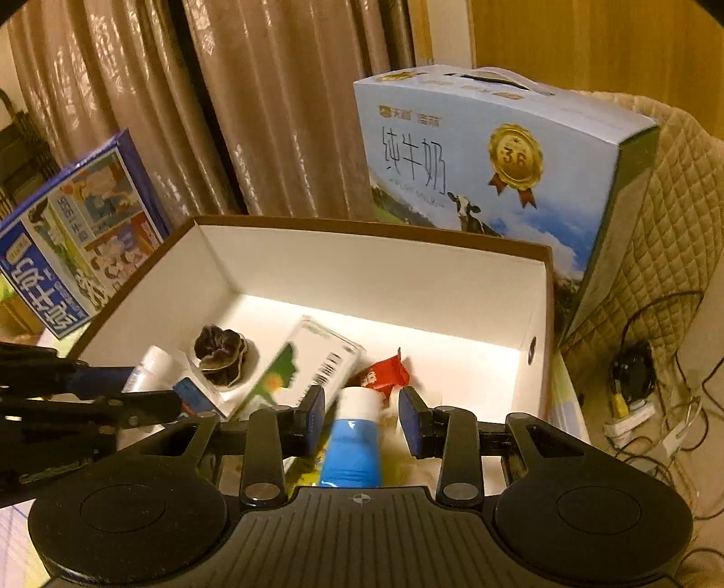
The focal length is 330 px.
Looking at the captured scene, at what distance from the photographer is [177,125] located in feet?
3.503

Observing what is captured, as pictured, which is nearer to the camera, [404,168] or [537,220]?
[537,220]

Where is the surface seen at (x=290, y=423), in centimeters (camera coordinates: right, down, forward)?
(-2.2, 3.4, 10.1)

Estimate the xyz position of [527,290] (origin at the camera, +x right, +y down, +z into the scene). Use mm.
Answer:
(121, -17, 226)

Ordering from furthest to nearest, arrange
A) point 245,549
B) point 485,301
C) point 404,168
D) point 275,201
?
point 275,201, point 404,168, point 485,301, point 245,549

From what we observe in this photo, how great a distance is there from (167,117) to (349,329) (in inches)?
51.22

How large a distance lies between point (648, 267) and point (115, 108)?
182.5 cm

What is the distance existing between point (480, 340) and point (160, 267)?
320 millimetres

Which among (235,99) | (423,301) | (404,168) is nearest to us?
(423,301)

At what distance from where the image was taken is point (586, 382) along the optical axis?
0.543m

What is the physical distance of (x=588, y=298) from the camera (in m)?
0.238

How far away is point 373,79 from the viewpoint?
286mm

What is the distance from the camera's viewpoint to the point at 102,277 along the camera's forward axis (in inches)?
15.65

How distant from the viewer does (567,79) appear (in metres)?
0.279

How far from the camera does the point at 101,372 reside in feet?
0.494

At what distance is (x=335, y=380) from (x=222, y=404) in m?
0.128

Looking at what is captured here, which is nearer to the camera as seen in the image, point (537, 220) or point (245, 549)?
point (245, 549)

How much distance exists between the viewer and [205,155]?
117.8 centimetres

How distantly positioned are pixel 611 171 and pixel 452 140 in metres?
0.133

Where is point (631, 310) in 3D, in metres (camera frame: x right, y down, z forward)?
(0.465, -0.005, 0.446)

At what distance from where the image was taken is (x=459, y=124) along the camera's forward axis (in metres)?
0.222

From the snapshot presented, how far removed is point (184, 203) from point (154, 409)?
1479 mm

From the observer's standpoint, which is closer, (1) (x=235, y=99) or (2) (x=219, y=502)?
(2) (x=219, y=502)
